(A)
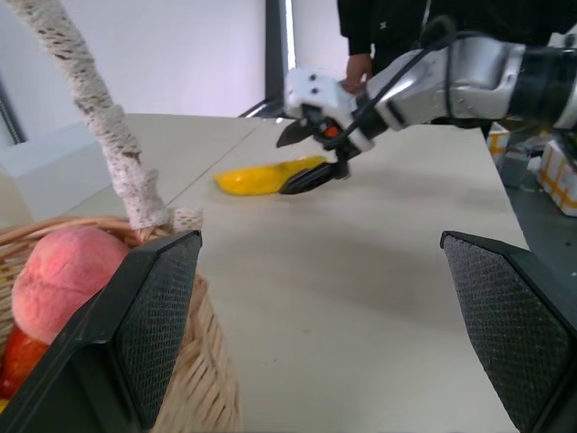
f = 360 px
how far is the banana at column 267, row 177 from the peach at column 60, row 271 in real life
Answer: ~301 mm
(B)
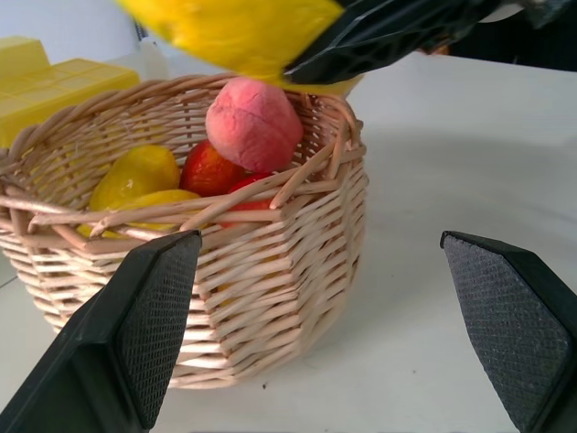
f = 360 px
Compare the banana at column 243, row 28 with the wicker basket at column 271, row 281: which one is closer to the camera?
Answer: the banana
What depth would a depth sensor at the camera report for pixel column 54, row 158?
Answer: ~234 mm
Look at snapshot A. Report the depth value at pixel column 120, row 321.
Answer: ~60 mm
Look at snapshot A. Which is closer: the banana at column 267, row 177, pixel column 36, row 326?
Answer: pixel column 36, row 326
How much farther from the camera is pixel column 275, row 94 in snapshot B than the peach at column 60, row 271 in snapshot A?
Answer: 59 mm
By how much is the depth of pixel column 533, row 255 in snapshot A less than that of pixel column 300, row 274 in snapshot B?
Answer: 92 mm
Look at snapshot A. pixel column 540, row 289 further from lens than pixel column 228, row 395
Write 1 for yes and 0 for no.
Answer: 0
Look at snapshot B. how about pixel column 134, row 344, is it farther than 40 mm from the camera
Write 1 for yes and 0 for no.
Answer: 1
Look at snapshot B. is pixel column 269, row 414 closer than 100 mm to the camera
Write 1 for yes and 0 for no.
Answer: 0
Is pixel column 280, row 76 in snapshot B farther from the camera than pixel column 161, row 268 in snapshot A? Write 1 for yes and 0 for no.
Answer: 1
